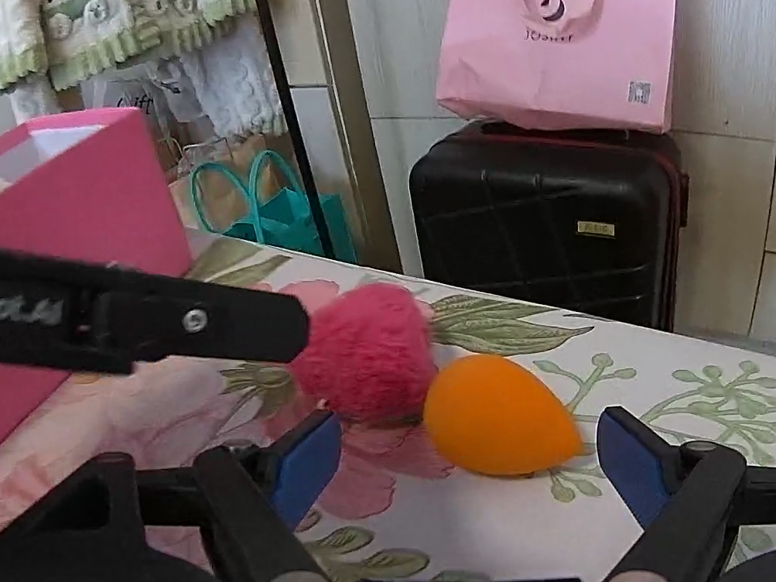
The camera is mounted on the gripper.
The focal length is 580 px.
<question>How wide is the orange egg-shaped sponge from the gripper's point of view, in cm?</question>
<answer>4.4 centimeters</answer>
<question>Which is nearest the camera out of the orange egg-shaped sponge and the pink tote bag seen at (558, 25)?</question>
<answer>the orange egg-shaped sponge</answer>
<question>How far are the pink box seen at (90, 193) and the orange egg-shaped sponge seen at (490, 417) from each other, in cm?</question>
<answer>24.4 centimeters</answer>
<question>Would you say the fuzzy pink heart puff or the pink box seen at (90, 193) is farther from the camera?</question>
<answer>the pink box</answer>
